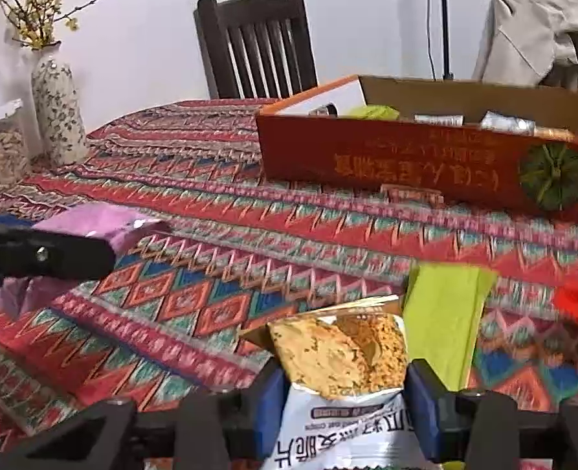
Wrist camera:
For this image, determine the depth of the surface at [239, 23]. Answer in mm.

Seen from the camera, the surface at [239, 23] lies at a depth of 1061 millimetres.

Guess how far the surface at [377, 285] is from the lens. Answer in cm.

Measured from the camera, the surface at [377, 285] is 29.4 centimetres away.

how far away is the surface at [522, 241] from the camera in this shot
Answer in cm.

Looking through the camera, the surface at [522, 241] is about 31.3 centimetres away.

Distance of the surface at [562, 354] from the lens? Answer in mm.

The z-distance from the camera to the surface at [562, 354] is 211 millimetres.

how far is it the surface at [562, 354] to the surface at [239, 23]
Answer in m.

The straight-line distance between the surface at [562, 354] and the surface at [239, 23] is 1.051 metres.

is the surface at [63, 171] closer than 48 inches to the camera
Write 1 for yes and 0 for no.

1

